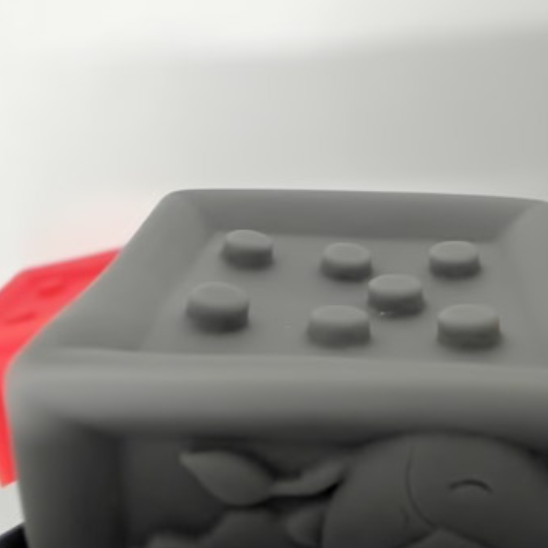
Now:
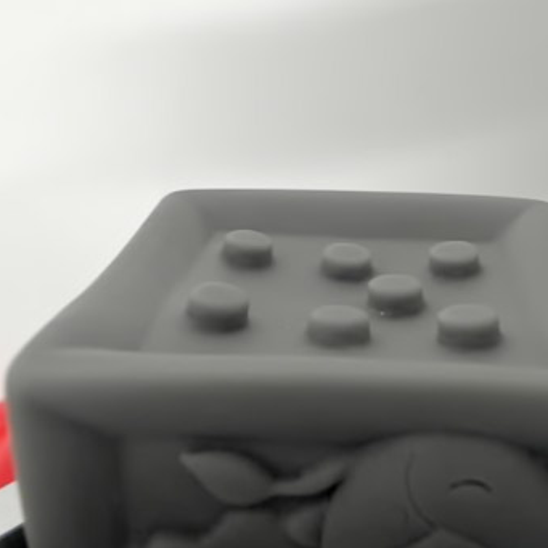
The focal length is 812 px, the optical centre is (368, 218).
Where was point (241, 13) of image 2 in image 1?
out of view
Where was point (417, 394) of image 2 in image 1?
moved
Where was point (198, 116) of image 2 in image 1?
out of view
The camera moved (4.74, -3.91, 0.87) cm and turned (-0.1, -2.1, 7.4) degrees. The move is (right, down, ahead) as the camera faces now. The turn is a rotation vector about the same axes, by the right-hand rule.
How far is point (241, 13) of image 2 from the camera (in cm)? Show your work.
Same point in image 1: out of view, so can't triangulate
Estimated depth ≈ 22.6 cm
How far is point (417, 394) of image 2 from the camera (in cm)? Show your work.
Same point in image 1: it moved, so can't triangulate
Estimated depth ≈ 6.9 cm
